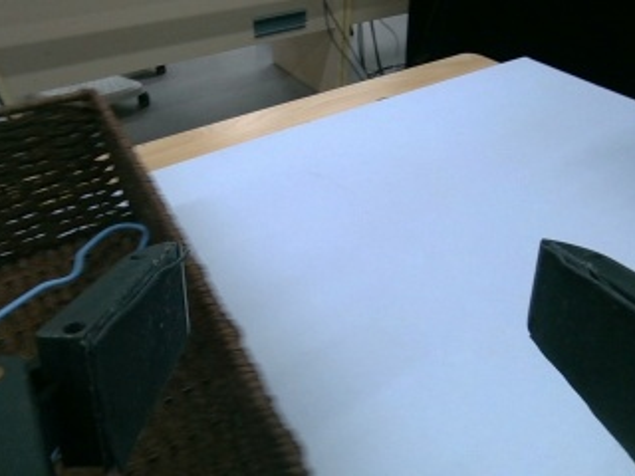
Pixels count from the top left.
<question>How much distance separates the camera from the point at (399, 123)? No need to be exact. Reply in plain English.</question>
<answer>51 cm, roughly.</answer>
<question>Of the point at (338, 26) and the point at (262, 361), which is a longer way from the camera? Reply in plain English.</question>
<answer>Farther: the point at (338, 26)</answer>
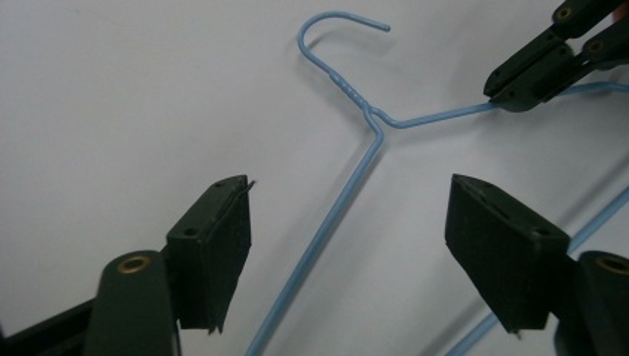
<question>How much distance separates the camera from the point at (301, 238)? No need to be exact. Reply in plain English.</question>
<answer>16 cm, roughly.</answer>
<question>Of the point at (149, 205) and the point at (198, 49), which is a longer way from the camera? Reply in plain English.</question>
<answer>Farther: the point at (198, 49)</answer>
